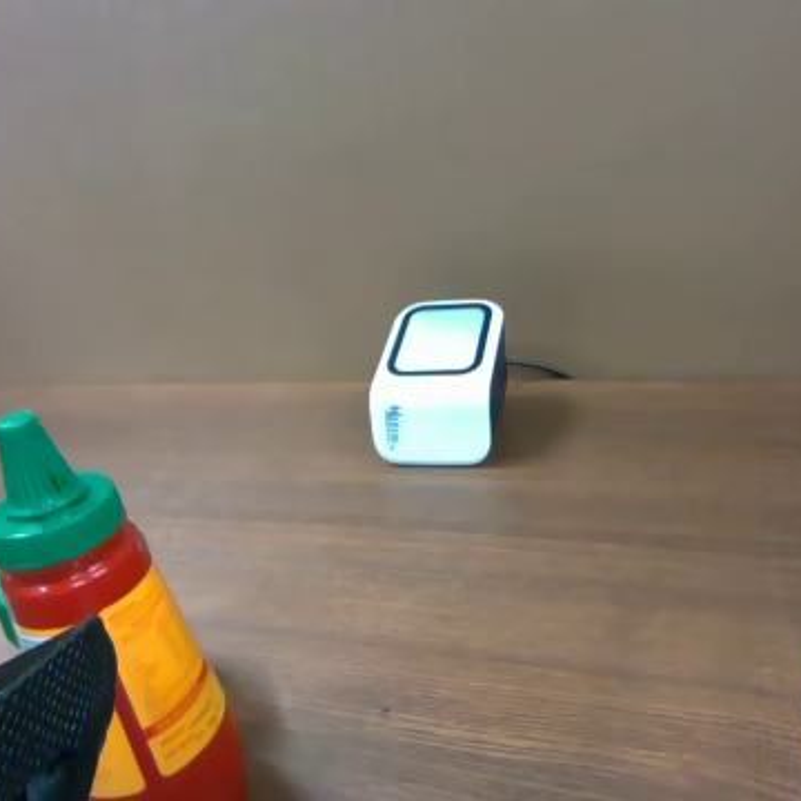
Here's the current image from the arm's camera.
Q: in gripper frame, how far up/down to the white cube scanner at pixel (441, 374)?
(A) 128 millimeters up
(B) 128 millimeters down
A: (B) 128 millimeters down
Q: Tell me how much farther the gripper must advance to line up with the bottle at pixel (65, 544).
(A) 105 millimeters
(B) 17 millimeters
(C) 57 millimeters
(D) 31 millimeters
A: (A) 105 millimeters
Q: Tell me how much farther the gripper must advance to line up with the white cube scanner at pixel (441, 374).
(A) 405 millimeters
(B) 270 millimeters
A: (A) 405 millimeters
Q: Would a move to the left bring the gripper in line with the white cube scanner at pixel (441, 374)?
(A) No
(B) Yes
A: (B) Yes
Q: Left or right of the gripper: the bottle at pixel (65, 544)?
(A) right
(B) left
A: (B) left
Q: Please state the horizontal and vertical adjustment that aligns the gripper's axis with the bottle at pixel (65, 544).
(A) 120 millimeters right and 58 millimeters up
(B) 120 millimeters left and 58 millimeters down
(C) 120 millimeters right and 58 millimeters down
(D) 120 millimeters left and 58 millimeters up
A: (B) 120 millimeters left and 58 millimeters down
